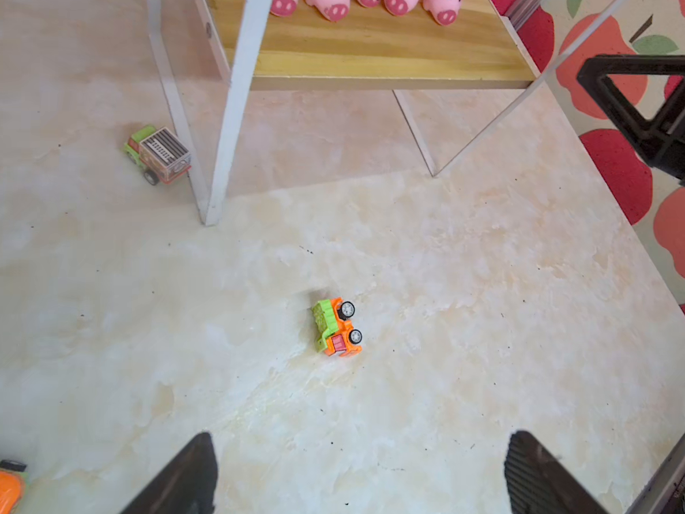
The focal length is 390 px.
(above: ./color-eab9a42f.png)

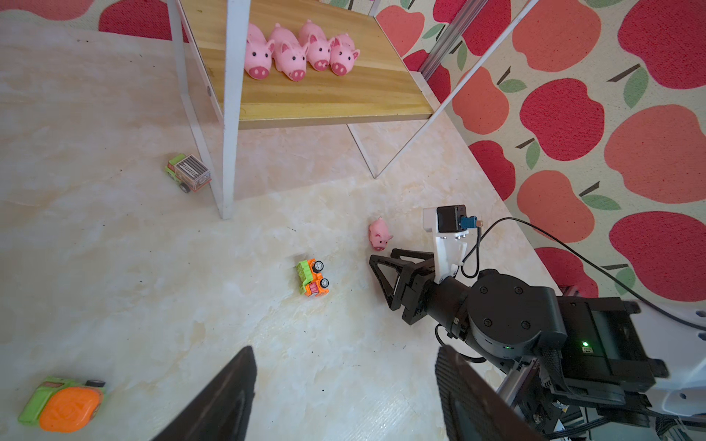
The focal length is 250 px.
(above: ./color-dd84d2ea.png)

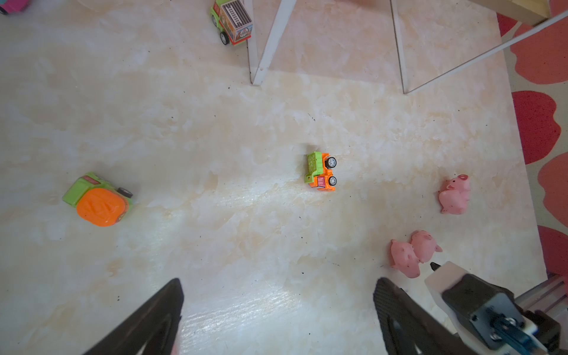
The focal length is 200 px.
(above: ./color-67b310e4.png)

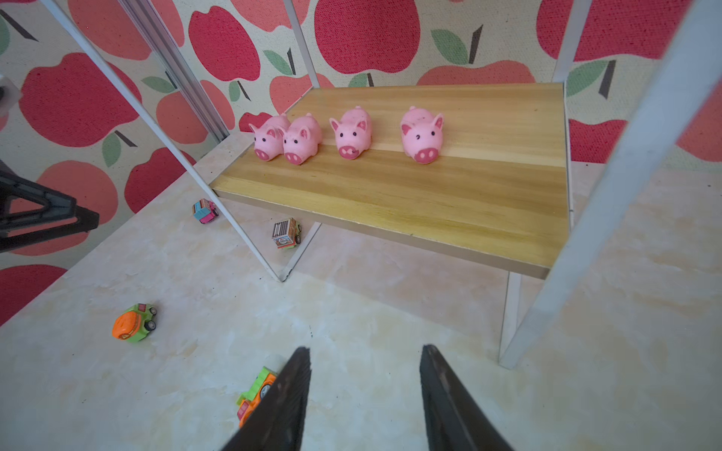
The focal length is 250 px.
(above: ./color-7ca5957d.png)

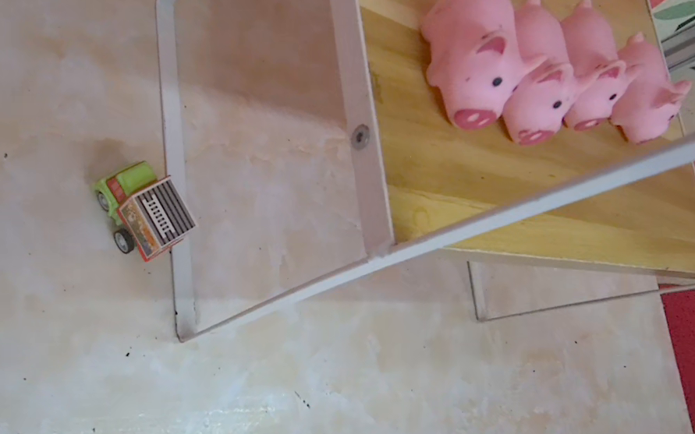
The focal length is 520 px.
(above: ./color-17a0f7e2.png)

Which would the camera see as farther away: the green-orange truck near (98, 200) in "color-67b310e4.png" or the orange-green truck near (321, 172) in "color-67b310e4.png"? I'd go with the orange-green truck.
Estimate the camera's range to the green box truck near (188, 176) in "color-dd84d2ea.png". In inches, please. The camera is 11.6 in from the green box truck near (188, 176) in "color-dd84d2ea.png".
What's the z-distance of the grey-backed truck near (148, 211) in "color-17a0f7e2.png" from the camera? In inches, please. About 9.7 in from the camera.
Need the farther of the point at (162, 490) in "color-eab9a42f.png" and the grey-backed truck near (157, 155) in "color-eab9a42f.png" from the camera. The farther one is the grey-backed truck near (157, 155) in "color-eab9a42f.png".
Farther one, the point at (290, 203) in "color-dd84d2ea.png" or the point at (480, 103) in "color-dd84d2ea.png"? The point at (480, 103) in "color-dd84d2ea.png" lies farther out.
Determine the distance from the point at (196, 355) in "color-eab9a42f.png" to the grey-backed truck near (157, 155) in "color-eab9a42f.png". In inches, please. It's about 5.9 in.
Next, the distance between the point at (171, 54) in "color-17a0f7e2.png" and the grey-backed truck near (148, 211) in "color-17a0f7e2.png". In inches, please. ~4.8 in
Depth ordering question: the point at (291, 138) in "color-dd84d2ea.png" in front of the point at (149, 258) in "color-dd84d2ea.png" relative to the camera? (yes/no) no
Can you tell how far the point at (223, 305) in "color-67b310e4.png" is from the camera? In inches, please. Somewhere near 8.5 in.
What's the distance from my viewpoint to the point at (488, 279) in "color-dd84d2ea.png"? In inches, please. Maybe 9.2 in.
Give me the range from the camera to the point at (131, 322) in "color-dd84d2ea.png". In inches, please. It's about 9.7 in away.
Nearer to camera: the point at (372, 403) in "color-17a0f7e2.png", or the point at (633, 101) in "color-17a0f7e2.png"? The point at (633, 101) in "color-17a0f7e2.png" is nearer.
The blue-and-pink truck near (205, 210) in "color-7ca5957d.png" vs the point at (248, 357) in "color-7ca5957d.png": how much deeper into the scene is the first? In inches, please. My estimate is 6.2 in.
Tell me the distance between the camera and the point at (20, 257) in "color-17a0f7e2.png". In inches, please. Roughly 9.1 in.
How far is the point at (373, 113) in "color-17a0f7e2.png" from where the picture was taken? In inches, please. The depth is 7.0 in.
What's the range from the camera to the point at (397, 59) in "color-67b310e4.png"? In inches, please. I'd say 14.3 in.
